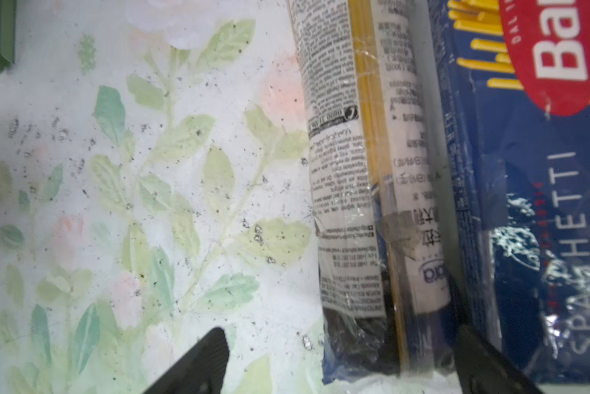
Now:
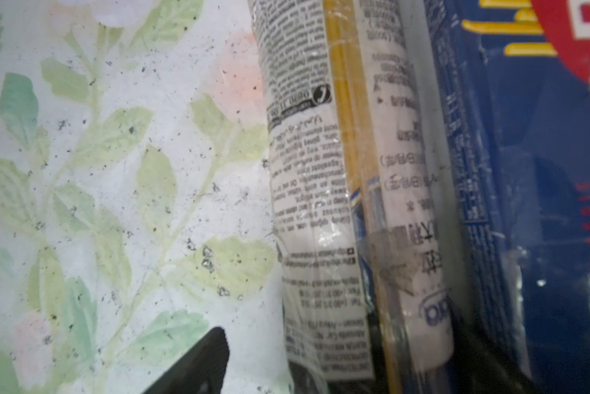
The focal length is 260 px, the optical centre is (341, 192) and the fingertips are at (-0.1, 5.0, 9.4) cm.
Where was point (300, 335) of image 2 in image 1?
[332, 288]
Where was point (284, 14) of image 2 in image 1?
[323, 50]
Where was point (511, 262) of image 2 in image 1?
[485, 238]
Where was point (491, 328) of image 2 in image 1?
[469, 286]
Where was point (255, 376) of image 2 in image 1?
[295, 323]
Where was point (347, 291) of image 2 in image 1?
[367, 255]
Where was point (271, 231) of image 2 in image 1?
[308, 214]
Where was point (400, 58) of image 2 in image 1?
[411, 83]
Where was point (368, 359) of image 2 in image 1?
[381, 303]
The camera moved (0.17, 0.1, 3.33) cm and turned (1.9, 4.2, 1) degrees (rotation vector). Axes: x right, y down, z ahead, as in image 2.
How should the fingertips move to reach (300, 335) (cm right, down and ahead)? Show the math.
Same point in image 1: (332, 288)
Lens distortion: small
With the camera's turn undone = (332, 288) rotated by (-1.9, -4.2, -1) degrees = (314, 299)
Shift in y = 299 - 335 = -36 px
Pixels from centre = 299 - 192 = 107 px
Depth = (focal length * move down - pixels from centre * move ahead) / shift = (260 * 0.1 - 107 * 3.33) / (-36) = (26 - 356.31) / (-36) = -330.31 / (-36) = 9.2 cm
Right of the camera ~ -1.4 cm
Down from the camera ~ 4.7 cm
Offset = (right, down, depth) - fingertips = (-1.4, 4.7, 9.2) - (-0.1, 5.0, 9.4) = (-1.3, -0.3, -0.2) cm
Between the fingers? yes
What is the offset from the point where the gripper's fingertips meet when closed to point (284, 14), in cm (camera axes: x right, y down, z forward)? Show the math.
Same point in image 1: (323, 50)
Lens distortion: small
With the camera's turn undone = (323, 50) rotated by (-1.9, -4.2, -1) degrees = (302, 60)
Shift in y = 60 - 14 = 46 px
Pixels from centre = 60 - 192 = -132 px
Depth = (focal length * move down - pixels from centre * move ahead) / shift = (260 * 0.1 - (-132) * 3.33) / 46 = (26 - (-439.56)) / 46 = 465.56 / 46 = 10.1 cm
Right of the camera ~ -2.2 cm
Down from the camera ~ -6.5 cm
Offset = (right, down, depth) - fingertips = (-2.2, -6.5, 10.1) - (-0.1, 5.0, 9.4) = (-2.1, -11.5, 0.7) cm
Between the fingers? no
